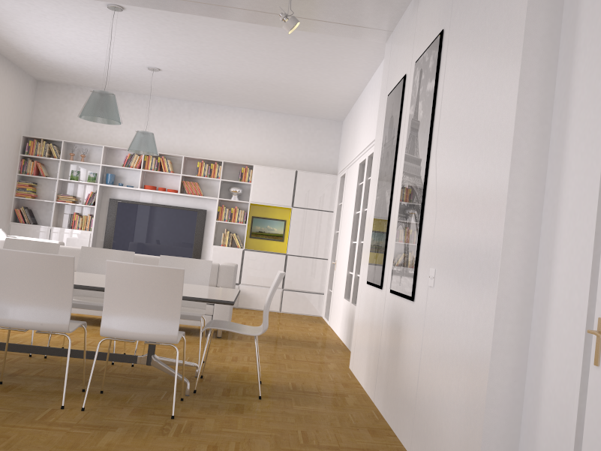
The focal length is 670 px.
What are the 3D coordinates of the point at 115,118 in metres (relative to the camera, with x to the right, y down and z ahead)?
(-1.96, -1.14, 7.15)

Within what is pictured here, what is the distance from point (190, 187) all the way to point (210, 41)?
12.5 feet

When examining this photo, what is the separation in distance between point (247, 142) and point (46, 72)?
11.3 ft

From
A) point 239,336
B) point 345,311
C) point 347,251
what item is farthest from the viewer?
point 347,251

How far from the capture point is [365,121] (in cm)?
898

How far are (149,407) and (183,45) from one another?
5.37 meters

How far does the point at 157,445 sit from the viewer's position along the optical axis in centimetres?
360

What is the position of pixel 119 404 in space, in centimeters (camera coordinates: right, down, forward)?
(-116, 115, 434)

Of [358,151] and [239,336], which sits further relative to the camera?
[358,151]

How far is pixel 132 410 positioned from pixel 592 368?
2972 mm

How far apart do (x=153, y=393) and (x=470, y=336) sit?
8.45 feet

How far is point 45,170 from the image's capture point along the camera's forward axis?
37.8 ft

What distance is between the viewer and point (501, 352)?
2.77 metres

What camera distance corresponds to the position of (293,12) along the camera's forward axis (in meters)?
6.24

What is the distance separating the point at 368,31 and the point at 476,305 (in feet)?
13.6

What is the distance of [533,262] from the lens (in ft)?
9.14

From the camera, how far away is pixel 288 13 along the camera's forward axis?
6.30 m

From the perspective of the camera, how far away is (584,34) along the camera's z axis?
8.49 ft

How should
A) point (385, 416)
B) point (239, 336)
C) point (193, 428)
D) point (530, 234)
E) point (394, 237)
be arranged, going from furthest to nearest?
point (239, 336)
point (394, 237)
point (385, 416)
point (193, 428)
point (530, 234)

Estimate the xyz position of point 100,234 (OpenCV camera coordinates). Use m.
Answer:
(-3.45, 0.15, 11.64)

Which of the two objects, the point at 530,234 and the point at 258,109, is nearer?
the point at 530,234

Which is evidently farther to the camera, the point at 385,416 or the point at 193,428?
the point at 385,416

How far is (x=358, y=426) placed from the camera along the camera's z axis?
442 centimetres
